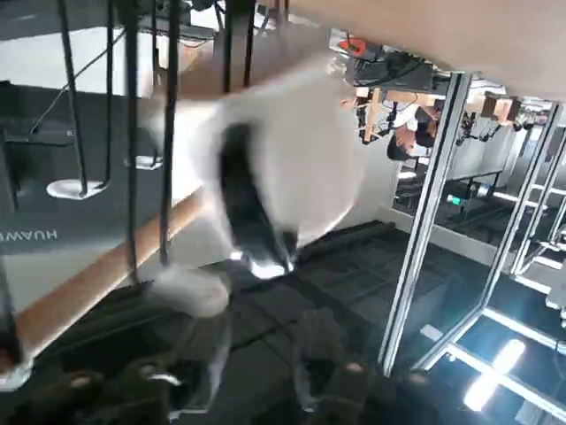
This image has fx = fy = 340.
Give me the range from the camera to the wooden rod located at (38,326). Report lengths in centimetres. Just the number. 10.7
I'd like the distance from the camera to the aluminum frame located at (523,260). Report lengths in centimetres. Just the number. 246.0
